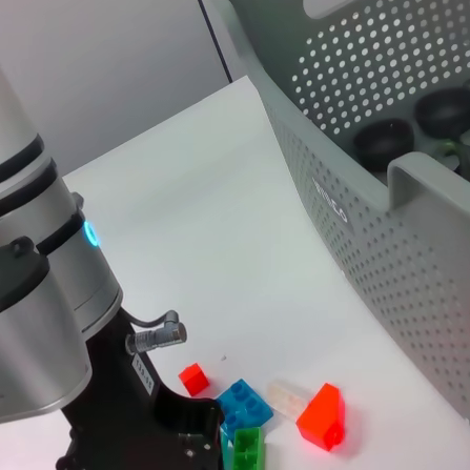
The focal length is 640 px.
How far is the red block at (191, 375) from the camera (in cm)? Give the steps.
Real span ≈ 1.9 cm
Opposite edges: (186, 367), (202, 391)
Span in the image = √((202 − 186)² + (391 − 367)²) = 29 px
Depth = focal length × real span / span in the image = 640 × 1.9 / 29 = 41.9 cm
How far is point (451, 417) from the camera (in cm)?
34.9
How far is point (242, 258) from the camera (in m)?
0.52
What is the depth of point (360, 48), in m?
0.51
